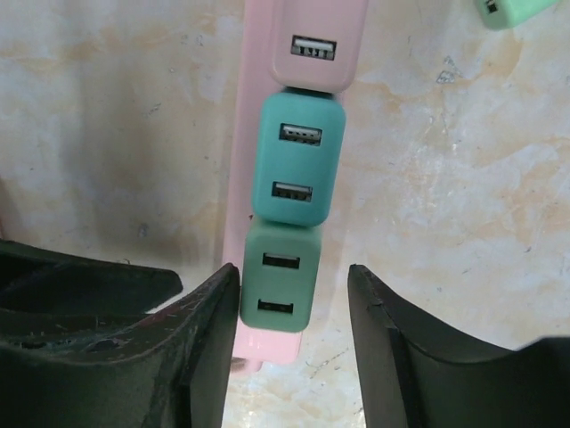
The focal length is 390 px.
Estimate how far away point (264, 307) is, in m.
0.14
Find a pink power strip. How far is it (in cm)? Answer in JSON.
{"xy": [246, 134], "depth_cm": 16.5}
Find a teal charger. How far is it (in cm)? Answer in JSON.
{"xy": [298, 160], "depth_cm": 11.9}
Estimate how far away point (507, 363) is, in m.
0.04
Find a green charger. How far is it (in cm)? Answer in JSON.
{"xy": [279, 281], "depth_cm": 13.3}
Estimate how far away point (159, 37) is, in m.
0.17
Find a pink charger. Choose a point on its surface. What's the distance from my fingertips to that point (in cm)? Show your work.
Where the fingertips would meet: pixel (296, 269), depth ~ 14.9 cm
Pink charger: pixel (313, 45), depth ~ 11.0 cm
Ahead = object depth - fingertip depth = 11.0 - 14.9 = -3.9 cm
Right of the fingertips ~ 0.6 cm
Down from the fingertips ~ -6.9 cm
Distance = sqrt(ahead**2 + right**2 + down**2) = sqrt((-3.9)**2 + 0.6**2 + (-6.9)**2) = 7.9 cm
